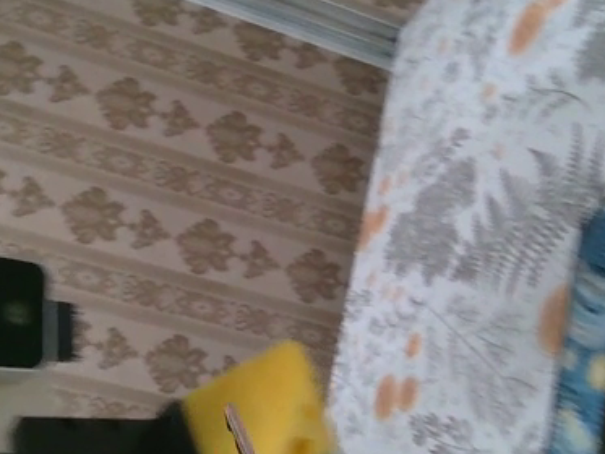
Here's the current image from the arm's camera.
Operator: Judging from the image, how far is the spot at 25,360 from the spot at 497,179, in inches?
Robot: about 13.7 inches
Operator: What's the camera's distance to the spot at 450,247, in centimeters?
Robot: about 49.5 centimeters
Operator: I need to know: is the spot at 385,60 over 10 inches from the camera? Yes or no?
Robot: yes
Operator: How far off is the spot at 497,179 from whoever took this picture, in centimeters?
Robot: about 45.7 centimeters
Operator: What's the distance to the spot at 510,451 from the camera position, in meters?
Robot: about 0.350 meters
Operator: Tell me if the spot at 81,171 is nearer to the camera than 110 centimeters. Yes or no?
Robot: yes
